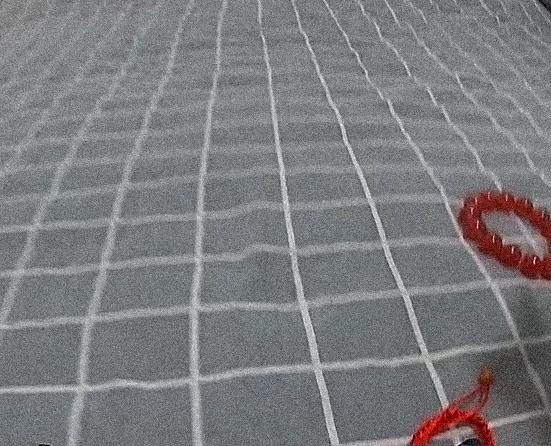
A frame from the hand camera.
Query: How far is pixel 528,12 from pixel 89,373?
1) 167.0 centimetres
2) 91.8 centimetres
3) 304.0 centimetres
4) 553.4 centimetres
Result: 2) 91.8 centimetres
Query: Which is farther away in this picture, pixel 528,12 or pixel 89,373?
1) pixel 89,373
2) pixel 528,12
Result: 2) pixel 528,12
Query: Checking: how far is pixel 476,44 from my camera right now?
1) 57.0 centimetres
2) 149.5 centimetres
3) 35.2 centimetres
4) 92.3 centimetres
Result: 1) 57.0 centimetres
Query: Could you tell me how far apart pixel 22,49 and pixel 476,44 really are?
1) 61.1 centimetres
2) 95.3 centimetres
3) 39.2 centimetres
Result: 1) 61.1 centimetres
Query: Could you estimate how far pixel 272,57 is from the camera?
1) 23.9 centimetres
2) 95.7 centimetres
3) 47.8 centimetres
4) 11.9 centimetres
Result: 3) 47.8 centimetres
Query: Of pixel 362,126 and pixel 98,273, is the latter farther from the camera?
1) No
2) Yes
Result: 1) No
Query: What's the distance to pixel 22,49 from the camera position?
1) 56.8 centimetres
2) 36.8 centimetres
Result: 1) 56.8 centimetres
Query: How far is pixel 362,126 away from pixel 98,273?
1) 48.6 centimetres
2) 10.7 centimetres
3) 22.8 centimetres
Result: 3) 22.8 centimetres
